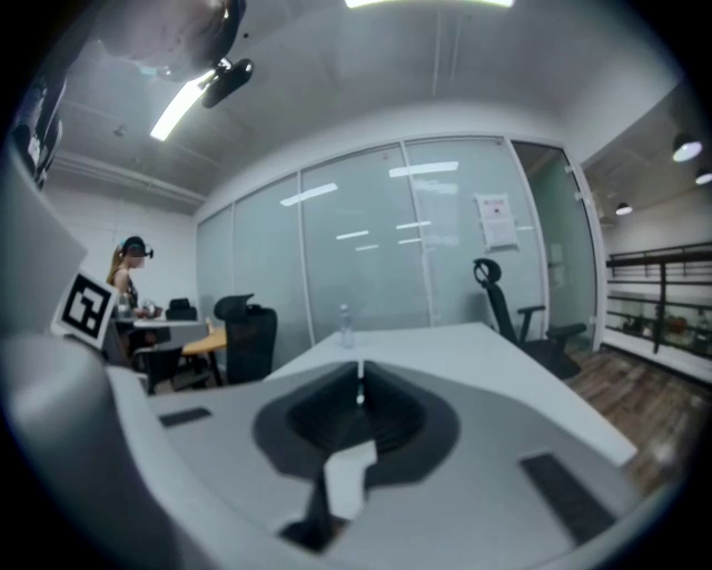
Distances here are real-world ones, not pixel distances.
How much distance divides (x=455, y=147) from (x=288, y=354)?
8.726 feet

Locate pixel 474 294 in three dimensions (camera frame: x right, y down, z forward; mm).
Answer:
(908, 106, 1179)

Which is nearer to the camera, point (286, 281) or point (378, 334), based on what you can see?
point (378, 334)

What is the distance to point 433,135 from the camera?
1.211 metres

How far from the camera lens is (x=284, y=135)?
169.0 cm

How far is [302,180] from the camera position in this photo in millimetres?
1581

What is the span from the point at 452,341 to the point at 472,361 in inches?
8.81

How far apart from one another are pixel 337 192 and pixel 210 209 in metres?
2.361

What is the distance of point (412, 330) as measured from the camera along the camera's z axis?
1.017 meters

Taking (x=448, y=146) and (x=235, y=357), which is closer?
(x=235, y=357)

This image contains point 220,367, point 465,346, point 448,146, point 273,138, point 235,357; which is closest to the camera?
point 465,346

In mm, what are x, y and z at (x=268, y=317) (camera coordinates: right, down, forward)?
(-483, 193, 804)

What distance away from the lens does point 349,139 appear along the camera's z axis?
1.459 meters

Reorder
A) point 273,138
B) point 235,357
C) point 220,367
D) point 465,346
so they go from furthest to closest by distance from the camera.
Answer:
point 220,367 > point 273,138 > point 235,357 > point 465,346

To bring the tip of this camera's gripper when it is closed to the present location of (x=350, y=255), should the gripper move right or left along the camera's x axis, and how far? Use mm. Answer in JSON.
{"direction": "left", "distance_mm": 75}

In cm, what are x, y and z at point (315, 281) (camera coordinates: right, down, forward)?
(-42.0, 0.0, 152.5)

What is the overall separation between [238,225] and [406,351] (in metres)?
2.353

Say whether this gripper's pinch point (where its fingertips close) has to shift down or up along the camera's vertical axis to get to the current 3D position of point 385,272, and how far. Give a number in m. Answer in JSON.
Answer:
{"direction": "up", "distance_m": 0.127}

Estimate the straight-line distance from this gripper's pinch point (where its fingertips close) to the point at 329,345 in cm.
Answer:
88.8

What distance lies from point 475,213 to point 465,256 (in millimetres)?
386

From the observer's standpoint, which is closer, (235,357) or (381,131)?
(235,357)

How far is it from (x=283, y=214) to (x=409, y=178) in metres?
1.320

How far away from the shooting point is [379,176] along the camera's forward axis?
4.483 ft

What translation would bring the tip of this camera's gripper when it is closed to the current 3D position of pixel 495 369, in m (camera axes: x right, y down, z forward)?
(0.457, 0.240, 0.321)

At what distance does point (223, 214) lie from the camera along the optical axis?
6.390 feet

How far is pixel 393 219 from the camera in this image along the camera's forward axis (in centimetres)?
133.9

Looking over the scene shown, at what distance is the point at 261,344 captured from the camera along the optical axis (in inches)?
30.87
